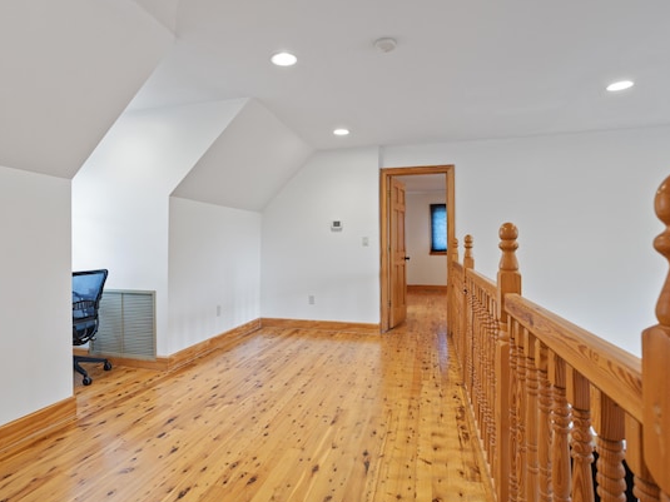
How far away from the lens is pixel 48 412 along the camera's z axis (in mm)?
2277

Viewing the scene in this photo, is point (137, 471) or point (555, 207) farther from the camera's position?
point (555, 207)

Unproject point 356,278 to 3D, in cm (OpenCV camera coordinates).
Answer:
(26, 34, 494)

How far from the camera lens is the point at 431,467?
6.47 feet

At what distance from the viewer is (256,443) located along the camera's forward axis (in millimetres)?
2159

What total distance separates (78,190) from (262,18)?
2.65m

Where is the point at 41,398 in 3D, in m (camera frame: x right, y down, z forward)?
(-1.74, 0.88, 2.26)

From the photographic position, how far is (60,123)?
6.99 feet

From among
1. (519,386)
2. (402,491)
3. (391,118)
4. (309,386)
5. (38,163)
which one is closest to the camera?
(519,386)

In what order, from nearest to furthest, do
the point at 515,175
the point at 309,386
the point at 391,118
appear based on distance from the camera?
the point at 309,386
the point at 391,118
the point at 515,175

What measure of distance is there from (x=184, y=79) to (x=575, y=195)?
4.19 m

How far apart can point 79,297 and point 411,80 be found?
3192 mm

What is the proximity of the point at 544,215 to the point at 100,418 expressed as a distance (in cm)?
463

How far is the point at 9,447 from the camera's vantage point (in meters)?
2.04

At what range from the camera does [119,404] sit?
105 inches

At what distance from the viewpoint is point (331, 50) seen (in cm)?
250

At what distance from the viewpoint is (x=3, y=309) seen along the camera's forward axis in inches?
80.7

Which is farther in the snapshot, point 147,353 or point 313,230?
point 313,230

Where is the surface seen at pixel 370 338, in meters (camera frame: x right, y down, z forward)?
(0.41, 1.03, 4.64)

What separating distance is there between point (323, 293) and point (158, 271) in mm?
2177

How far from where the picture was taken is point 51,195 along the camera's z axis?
231cm

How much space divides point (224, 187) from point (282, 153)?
2.64 feet

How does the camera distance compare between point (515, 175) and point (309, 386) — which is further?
point (515, 175)
